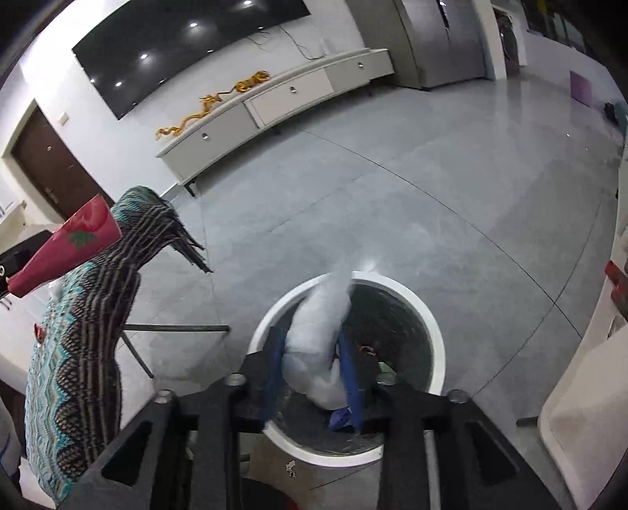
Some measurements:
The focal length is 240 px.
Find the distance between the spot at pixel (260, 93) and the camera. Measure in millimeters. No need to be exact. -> 1183
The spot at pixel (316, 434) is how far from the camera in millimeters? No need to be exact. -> 280
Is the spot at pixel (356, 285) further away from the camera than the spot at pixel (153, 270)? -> no
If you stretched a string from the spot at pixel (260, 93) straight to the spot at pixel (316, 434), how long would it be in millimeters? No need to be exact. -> 1652
